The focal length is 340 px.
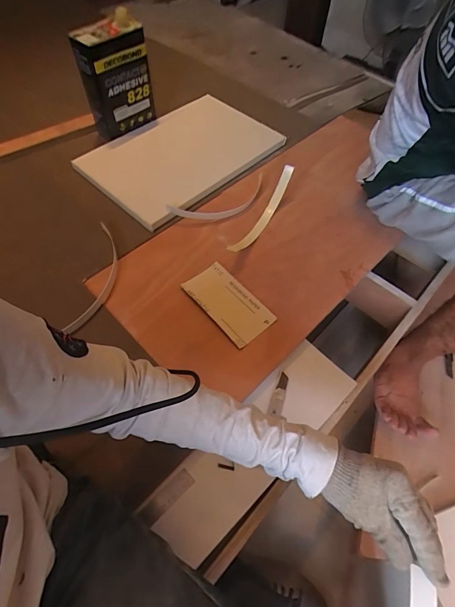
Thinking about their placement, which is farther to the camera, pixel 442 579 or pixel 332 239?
pixel 332 239

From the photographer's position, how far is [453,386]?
83.3 centimetres

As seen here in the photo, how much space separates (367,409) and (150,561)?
0.713m

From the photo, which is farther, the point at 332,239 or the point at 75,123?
the point at 75,123

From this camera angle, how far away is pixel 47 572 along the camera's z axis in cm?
32.4

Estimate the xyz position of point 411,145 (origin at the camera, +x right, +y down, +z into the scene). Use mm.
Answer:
(358, -307, 653)

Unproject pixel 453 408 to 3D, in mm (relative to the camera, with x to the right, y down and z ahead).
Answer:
(548, 254, 812)

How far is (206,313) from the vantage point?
2.197 feet

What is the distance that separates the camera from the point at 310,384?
2.092 ft

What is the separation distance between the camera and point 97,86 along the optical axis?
78.7cm

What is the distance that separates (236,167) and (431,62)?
465 millimetres

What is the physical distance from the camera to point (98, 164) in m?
0.995

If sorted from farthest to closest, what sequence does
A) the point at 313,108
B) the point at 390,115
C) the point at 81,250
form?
1. the point at 313,108
2. the point at 81,250
3. the point at 390,115

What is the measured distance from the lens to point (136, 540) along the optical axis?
0.376 meters

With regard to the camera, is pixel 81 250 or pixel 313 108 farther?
pixel 313 108

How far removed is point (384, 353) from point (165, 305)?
45.5 centimetres

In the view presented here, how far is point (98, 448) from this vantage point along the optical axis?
1.729ft

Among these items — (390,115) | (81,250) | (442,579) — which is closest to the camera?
(442,579)

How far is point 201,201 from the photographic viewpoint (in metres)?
0.839

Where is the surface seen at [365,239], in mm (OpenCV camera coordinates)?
(325, -150, 787)

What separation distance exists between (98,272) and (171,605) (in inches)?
22.22

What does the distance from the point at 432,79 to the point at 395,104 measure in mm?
107

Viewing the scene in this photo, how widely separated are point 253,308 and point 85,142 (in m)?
0.713
